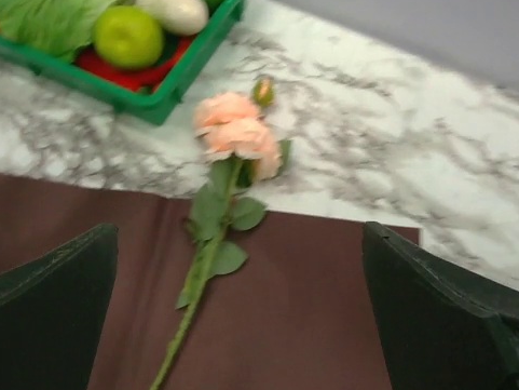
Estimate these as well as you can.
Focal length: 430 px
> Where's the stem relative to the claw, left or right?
left
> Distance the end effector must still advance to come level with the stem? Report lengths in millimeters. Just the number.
123
